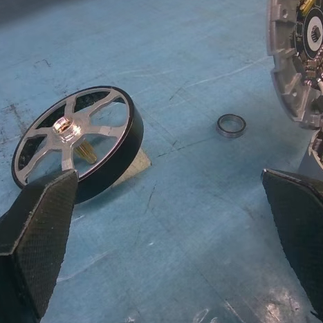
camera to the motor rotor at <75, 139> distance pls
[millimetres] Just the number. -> 153
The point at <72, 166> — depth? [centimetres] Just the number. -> 14.3
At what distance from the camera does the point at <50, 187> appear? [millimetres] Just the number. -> 78
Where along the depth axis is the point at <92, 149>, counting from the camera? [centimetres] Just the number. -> 17.9
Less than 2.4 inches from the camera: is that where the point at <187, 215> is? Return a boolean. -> false
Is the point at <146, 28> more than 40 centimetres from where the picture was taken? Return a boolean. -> false
